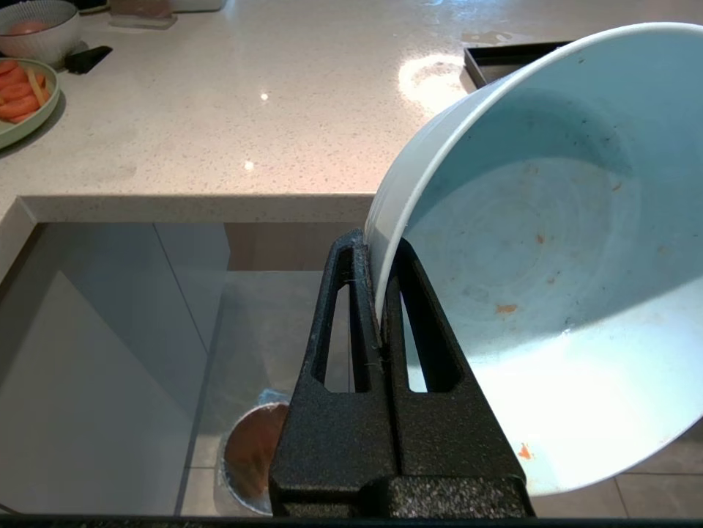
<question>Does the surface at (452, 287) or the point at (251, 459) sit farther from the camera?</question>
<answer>the point at (251, 459)</answer>
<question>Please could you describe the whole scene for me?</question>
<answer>A black gripper holds a tilted, pale container with a few orange scraps inside, in front of a light speckled countertop. On the counter at the left are a plate of sliced orange food and a ribbed bowl, and a dark tray is partly visible behind the container. Below the counter are pale cabinet panels, a tiled floor and a round container with something reddish-brown in it.</answer>
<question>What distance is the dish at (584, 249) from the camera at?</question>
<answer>0.210 m</answer>
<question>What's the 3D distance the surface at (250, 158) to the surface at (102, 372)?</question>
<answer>0.365 m</answer>
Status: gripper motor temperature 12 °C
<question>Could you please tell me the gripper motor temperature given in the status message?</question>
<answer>The gripper motor temperature is 12 °C.</answer>
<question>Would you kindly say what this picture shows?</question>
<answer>A black gripper is holding the rim of a large, light-coloured bowl-like container beside a speckled kitchen countertop.</answer>
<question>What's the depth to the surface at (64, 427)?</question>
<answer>0.526 m</answer>
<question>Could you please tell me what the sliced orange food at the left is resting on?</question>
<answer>The sliced orange food is on a pale green plate, which sits on the countertop.</answer>
